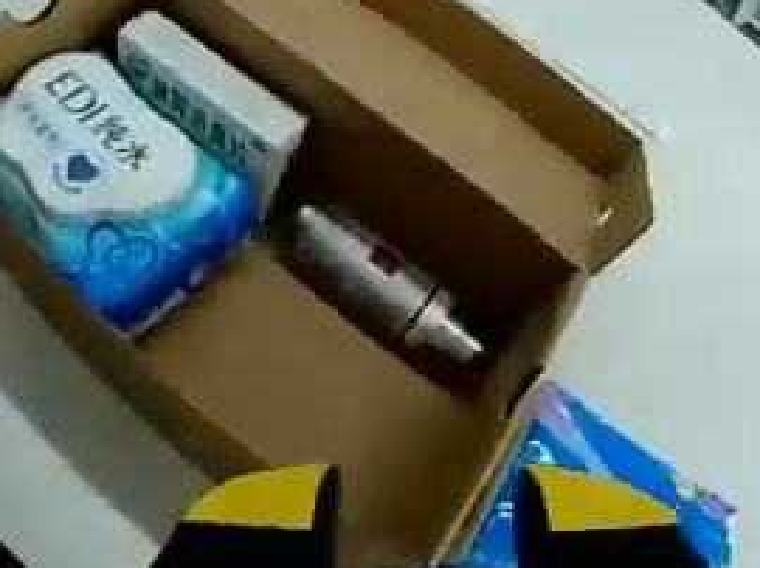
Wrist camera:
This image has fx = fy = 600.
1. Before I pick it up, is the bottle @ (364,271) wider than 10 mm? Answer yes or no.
Yes
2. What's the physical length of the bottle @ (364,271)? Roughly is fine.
Approximately 113 mm.
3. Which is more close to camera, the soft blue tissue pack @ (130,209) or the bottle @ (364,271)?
Should be the soft blue tissue pack.
